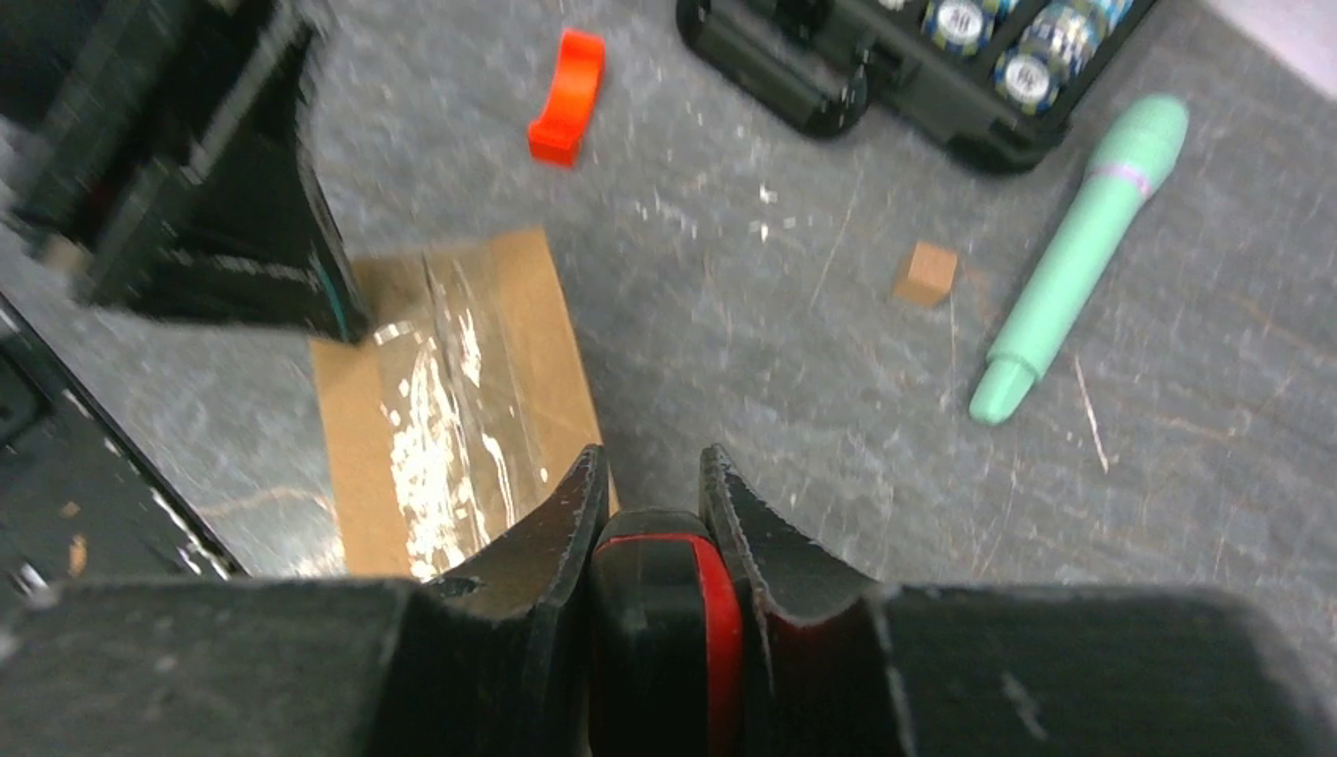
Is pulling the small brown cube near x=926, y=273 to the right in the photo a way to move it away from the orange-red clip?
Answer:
yes
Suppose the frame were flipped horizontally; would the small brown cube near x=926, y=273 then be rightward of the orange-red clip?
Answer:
no
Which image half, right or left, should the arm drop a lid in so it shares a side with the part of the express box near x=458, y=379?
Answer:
left
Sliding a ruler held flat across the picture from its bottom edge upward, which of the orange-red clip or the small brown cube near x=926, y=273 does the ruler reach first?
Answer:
the small brown cube
